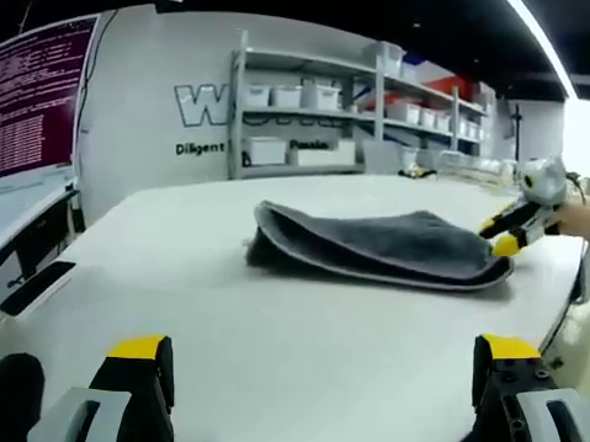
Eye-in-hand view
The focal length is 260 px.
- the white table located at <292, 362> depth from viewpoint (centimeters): 17.7
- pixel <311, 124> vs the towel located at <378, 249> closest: towel located at <378, 249>
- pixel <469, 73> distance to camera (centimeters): 363.3
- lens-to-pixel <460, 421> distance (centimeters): 10.3
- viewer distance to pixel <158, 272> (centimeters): 31.2
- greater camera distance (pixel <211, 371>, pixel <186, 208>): pixel <186, 208>
